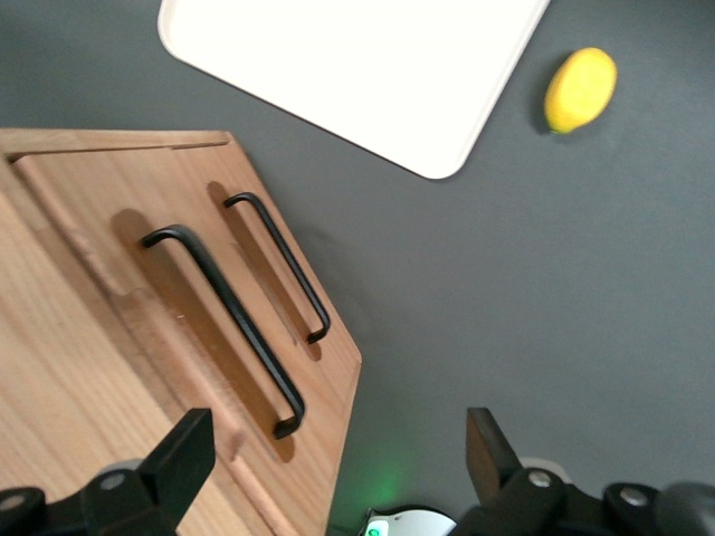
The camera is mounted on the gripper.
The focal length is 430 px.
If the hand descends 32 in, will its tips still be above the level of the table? no
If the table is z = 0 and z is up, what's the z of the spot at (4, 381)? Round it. It's 13 in up.
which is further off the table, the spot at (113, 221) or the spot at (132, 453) It's the spot at (132, 453).
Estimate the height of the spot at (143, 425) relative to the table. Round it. Its height is 13 in.
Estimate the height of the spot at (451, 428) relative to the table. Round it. Its height is 0 in.
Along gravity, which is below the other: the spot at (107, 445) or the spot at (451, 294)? It's the spot at (451, 294).
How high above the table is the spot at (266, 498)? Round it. It's 13 in up.
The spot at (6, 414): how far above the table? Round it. It's 13 in up.
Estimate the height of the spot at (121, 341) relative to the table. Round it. It's 13 in up.
